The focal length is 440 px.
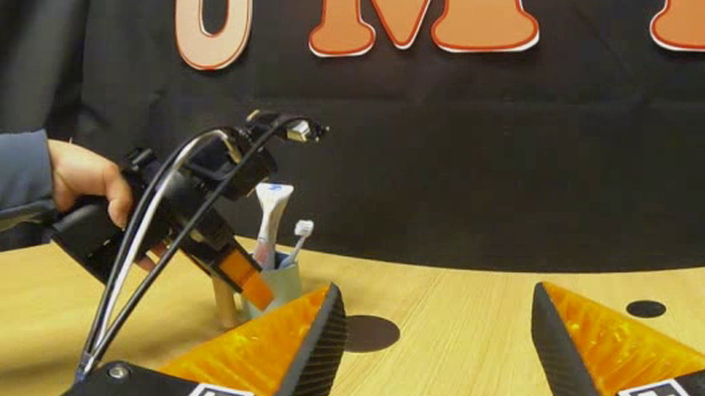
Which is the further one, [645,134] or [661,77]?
[645,134]

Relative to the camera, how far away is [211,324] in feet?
1.694

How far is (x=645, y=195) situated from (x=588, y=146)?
0.379 feet

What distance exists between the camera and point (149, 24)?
0.857 meters

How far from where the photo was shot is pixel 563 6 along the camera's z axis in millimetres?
437

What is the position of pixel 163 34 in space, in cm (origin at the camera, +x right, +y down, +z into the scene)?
(-44.6, -38.2, 83.9)

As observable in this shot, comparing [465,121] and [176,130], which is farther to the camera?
[176,130]

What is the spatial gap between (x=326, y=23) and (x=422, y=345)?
53.5 cm

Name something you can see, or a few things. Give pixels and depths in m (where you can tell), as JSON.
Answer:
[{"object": "cup", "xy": [274, 278]}, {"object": "black cloth wall", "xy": [509, 148], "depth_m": 0.555}]

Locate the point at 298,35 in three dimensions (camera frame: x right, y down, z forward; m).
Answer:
(-0.096, -0.295, 0.656)

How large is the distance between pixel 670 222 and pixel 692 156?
0.375 ft

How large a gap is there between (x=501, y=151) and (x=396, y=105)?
0.560ft

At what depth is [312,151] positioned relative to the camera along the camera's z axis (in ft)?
2.348

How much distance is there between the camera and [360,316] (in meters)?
0.545

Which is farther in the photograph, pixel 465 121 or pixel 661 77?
pixel 465 121

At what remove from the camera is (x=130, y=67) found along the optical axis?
0.889 metres

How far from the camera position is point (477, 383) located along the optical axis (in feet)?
1.258

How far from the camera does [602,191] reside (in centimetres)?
51.5
